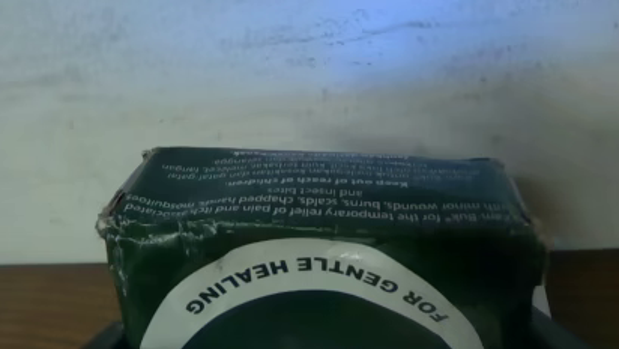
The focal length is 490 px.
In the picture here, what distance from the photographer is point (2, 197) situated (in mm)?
294

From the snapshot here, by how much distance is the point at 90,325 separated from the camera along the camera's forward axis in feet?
0.98

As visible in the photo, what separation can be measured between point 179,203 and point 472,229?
0.04 meters

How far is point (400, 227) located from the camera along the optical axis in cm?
6.5

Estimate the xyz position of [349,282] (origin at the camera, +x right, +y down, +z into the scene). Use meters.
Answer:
(0.005, 0.015, 0.067)

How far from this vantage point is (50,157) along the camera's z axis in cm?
25.8

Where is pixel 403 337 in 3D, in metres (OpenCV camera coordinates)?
(0.013, 0.023, 0.070)

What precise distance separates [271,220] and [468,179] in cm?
3.2

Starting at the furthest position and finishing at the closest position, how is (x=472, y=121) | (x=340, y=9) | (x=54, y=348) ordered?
(x=54, y=348) > (x=472, y=121) > (x=340, y=9)

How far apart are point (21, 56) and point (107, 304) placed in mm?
161

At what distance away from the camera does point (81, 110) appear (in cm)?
22.9

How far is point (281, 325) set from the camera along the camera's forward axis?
0.07m

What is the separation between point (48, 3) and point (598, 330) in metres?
0.27

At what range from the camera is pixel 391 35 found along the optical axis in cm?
17.1

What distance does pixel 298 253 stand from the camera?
0.07m

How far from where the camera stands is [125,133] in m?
0.23

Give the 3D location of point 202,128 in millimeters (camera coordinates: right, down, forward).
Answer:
(-49, -21, 221)

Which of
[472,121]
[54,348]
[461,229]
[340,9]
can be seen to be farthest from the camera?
[54,348]

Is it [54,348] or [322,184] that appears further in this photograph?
[54,348]

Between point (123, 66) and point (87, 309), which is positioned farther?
point (87, 309)

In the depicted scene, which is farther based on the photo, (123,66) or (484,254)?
(123,66)
